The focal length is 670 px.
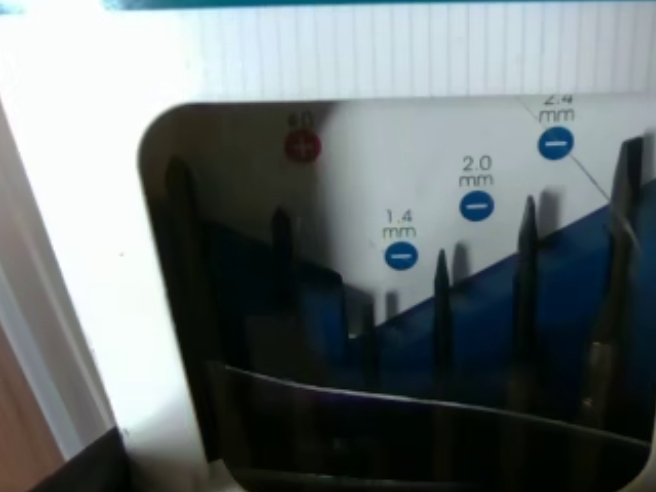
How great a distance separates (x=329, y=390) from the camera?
80 millimetres

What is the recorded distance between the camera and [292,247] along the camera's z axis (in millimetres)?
80

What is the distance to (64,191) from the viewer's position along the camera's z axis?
67mm

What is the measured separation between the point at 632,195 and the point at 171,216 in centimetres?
4.8

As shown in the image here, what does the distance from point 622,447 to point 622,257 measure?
23 mm

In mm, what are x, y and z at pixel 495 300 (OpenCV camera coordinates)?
(20, 7, 79)

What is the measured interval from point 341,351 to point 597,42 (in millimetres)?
46

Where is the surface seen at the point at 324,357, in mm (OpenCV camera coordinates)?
(0, 13, 82)

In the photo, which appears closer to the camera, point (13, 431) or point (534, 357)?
point (534, 357)

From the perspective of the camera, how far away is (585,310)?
2.95 inches

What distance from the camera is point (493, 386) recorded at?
0.079 m

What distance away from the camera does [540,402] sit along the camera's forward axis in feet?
0.256

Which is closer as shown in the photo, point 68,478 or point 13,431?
point 68,478

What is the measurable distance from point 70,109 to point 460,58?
0.116 feet

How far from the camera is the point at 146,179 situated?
6.6 centimetres

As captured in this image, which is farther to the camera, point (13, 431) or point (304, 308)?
point (13, 431)

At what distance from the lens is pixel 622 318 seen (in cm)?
7.1

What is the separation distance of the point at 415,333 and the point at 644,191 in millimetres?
32

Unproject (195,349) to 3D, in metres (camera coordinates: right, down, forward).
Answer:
(-0.014, 0.011, 0.077)

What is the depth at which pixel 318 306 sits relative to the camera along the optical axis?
0.266 feet

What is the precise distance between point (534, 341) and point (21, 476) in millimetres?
332
